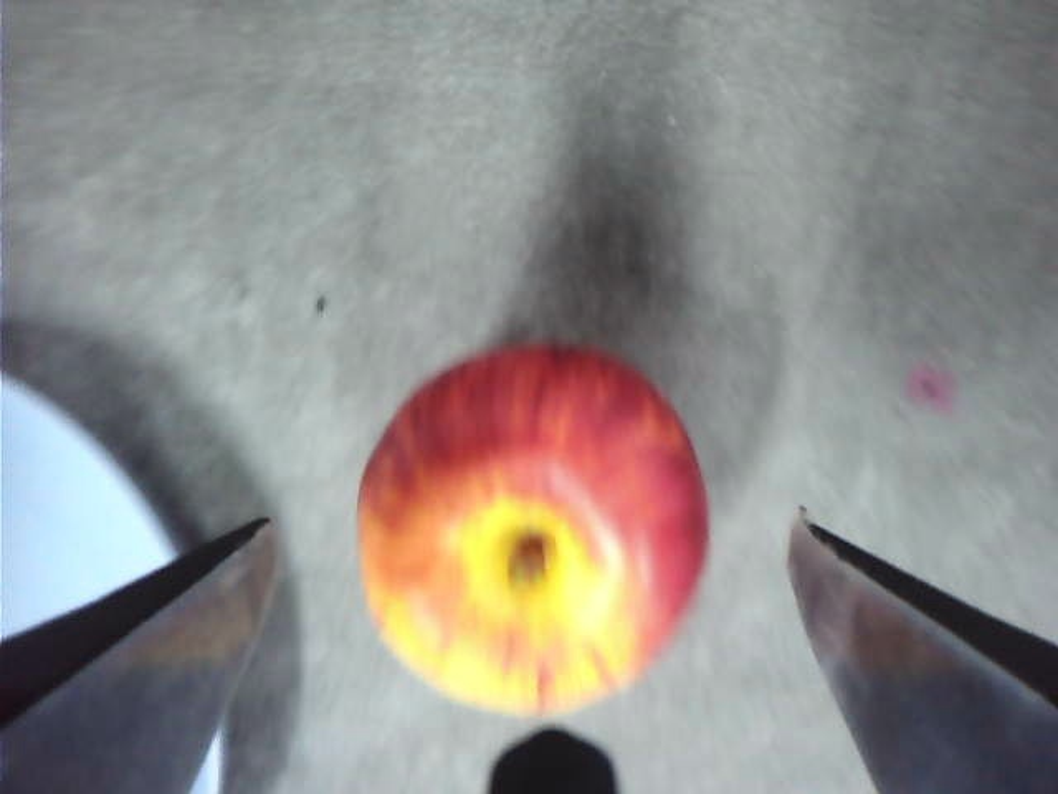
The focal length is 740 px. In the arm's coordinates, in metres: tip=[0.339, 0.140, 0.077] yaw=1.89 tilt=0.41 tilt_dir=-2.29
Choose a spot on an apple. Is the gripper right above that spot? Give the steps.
Apple: pixel (534, 521)
Where the gripper would land: (547, 532)
Gap right in the image ≈ -0.003 m
Gap up in the image ≈ 0.001 m
Image right, in the arm's axes = (cos(yaw), sin(yaw)) = (cos(1.89), sin(1.89)) = (-0.314, 0.949)
Image up, in the arm's axes = (-sin(yaw), cos(yaw)) = (-0.949, -0.314)
Move = gap right × image right + gap up × image up = -0.003 × (-0.314, 0.949) + 0.001 × (-0.949, -0.314) = (0.000, -0.003) m
Target = tip + move = (0.339, 0.140) + (0.000, -0.003) = (0.339, 0.137) m
Distance to move = √(0.000² + (-0.003)²) = 0.003 m
Lined up (within 0.02 m)? 0.003 < 0.02, so yes
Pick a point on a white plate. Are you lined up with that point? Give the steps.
White plate: pixel (60, 541)
Where the gripper would land: (547, 532)
Gap right in the image ≈ -0.168 m
Gap up in the image ≈ -0.024 m
Image right, in the arm's axes = (cos(yaw), sin(yaw)) = (cos(1.89), sin(1.89)) = (-0.314, 0.949)
Image up, in the arm's axes = (-sin(yaw), cos(yaw)) = (-0.949, -0.314)
Move = gap right × image right + gap up × image up = -0.168 × (-0.314, 0.949) + (-0.024) × (-0.949, -0.314) = (0.076, -0.152) m
Target = tip + move = (0.339, 0.140) + (0.076, -0.152) = (0.415, -0.012) m
Distance to move = √(0.076² + (-0.152)²) = 0.170 m
Lined up (within 0.02 m)? 0.170 ≥ 0.02, so no
